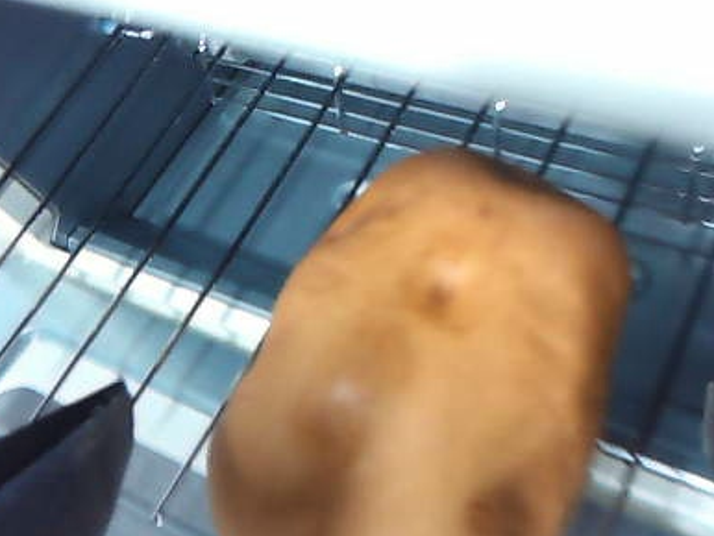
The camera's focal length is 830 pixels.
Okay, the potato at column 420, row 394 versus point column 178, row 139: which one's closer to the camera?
The potato at column 420, row 394.
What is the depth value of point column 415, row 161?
About 144 millimeters.
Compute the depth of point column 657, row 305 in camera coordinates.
About 259 millimeters.
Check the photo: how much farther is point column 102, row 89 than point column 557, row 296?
About 163 millimeters.
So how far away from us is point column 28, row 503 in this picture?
About 102 millimeters.
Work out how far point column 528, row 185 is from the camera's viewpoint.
About 134 millimeters.
